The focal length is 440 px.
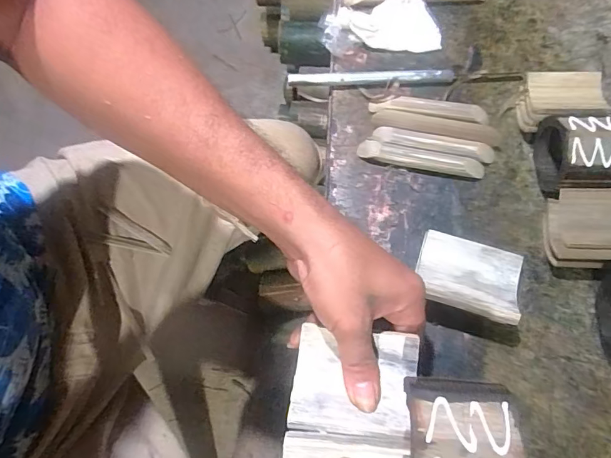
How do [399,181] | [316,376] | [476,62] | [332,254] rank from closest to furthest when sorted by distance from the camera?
[332,254], [316,376], [399,181], [476,62]

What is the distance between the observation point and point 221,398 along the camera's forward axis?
884 mm

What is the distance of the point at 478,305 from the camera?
0.338 m

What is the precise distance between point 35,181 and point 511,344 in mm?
487

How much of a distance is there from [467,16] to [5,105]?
1.118 m

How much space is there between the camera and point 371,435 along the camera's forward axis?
0.275 meters

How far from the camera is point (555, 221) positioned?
37.4cm

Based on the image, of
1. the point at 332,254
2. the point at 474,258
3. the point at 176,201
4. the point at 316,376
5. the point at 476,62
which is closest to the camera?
the point at 332,254

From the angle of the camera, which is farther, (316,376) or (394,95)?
(394,95)

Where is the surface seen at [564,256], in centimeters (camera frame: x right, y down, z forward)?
(22.6, 2.4, 36.0)

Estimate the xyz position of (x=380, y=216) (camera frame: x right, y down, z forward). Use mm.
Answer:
(72, -11, 407)

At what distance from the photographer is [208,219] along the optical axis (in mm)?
519

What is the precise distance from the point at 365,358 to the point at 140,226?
30.8 centimetres

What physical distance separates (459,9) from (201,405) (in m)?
0.813

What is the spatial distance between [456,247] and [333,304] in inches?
6.17

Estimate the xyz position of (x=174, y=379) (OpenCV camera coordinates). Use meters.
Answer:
(-0.258, 0.302, 0.898)

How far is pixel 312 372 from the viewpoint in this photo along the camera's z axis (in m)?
0.303

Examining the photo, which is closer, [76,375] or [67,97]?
[67,97]

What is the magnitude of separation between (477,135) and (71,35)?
1.096ft

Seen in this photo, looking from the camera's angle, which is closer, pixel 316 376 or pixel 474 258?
pixel 316 376

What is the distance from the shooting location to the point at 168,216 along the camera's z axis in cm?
50.1

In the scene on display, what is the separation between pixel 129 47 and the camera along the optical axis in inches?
10.85

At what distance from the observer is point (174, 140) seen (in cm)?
28.1
